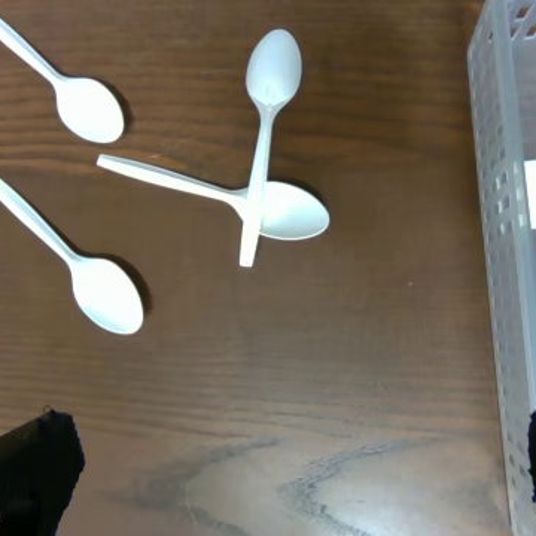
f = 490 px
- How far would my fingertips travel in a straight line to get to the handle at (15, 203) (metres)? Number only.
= 0.322
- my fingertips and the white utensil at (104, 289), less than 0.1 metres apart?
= No.
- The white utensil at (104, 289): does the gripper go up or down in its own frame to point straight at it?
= down
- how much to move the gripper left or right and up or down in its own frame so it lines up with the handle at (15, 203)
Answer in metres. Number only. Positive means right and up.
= (-0.198, -0.035)
